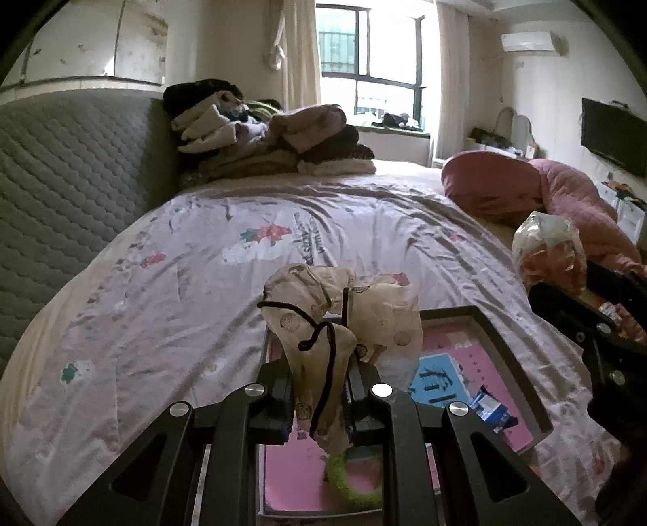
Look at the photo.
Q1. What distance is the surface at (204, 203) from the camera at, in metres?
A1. 0.718 m

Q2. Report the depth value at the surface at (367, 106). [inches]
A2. 108.0 in

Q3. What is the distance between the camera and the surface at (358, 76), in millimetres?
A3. 2475 mm

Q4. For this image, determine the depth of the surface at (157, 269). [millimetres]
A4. 425 mm

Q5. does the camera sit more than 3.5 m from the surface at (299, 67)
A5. nope

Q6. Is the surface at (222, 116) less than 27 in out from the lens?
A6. nope

